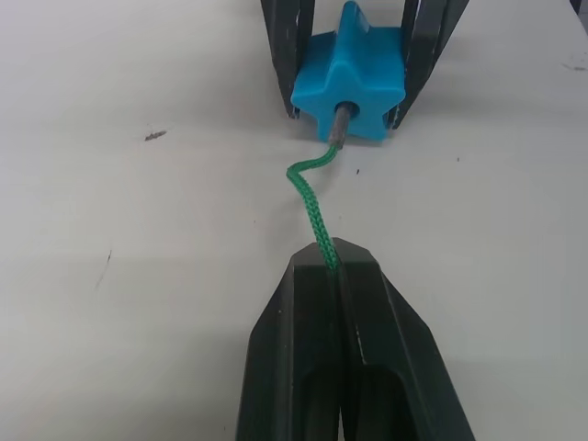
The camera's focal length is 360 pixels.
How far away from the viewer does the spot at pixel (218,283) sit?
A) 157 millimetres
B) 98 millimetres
B
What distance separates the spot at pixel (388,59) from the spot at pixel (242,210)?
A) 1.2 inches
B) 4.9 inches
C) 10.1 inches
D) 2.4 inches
D
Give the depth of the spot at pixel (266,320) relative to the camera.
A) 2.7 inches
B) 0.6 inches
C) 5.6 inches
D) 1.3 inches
A
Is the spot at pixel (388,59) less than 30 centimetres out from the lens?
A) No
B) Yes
B
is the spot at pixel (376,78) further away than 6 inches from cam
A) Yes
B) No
B
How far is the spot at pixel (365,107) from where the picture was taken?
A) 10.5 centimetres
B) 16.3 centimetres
A
